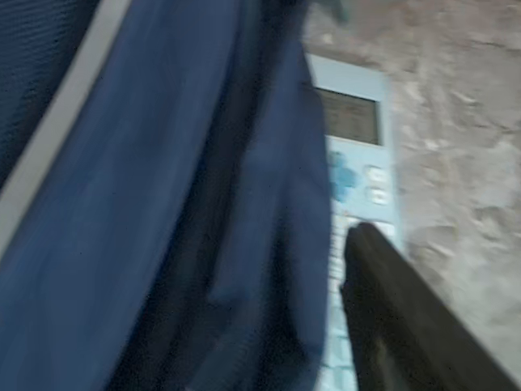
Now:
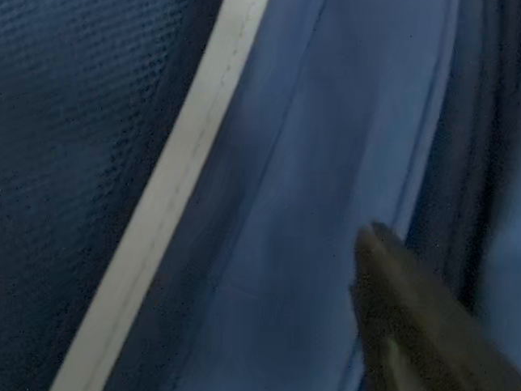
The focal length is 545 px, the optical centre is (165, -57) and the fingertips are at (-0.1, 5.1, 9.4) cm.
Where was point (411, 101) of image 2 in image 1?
[204, 80]
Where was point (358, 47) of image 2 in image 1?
[176, 46]
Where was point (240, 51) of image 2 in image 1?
[105, 43]
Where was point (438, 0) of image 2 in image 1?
[223, 22]
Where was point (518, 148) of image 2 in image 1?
[261, 108]
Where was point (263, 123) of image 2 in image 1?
[117, 88]
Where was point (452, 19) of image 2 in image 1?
[231, 36]
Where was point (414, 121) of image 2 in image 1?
[205, 91]
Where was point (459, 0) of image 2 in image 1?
[237, 26]
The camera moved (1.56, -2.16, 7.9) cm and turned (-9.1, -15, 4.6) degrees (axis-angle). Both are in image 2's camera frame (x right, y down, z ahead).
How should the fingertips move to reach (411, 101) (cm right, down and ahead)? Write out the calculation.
In image 1: (204, 80)
Lens distortion: small
Corrected for the turn = (204, 80) rotated by (9.1, 15, -4.6) degrees = (359, -14)
Parallax in y = -14 − 101 = -115 px
Pixels from centre = -14 − (-57) = 43 px
Depth = (focal length × move down − pixels from centre × move ahead) / parallax = (545 × (-2.16) − 43 × 7.9) / (-115) = (-1177.2 − 339.7) / (-115) = -1516.9 / (-115) = 13.2 cm
Right of the camera ≈ 6.0 cm
Down from the camera ≈ 3.6 cm
Offset = (right, down, depth) − fingertips = (6.0, 3.6, 13.2) − (-0.1, 5.1, 9.4) = (6.1, -1.5, 3.8) cm
Is that point where the fingertips would close? no
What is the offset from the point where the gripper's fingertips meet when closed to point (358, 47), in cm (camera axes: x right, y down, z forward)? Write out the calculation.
In image 1: (176, 46)
Lens distortion: small
Corrected for the turn = (176, 46) rotated by (9.1, 15, -4.6) degrees = (327, -47)
Parallax in y = -47 − 47 = -94 px
Pixels from centre = -47 − (-57) = 10 px
Depth = (focal length × move down − pixels from centre × move ahead) / parallax = (545 × (-2.16) − 10 × 7.9) / (-94) = (-1177.2 − 79) / (-94) = -1256.2 / (-94) = 13.4 cm
Right of the camera ≈ 4.8 cm
Down from the camera ≈ 2.4 cm
Offset = (right, down, depth) − fingertips = (4.8, 2.4, 13.4) − (-0.1, 5.1, 9.4) = (4.9, -2.7, 4.0) cm
Is that point where the fingertips would close? no
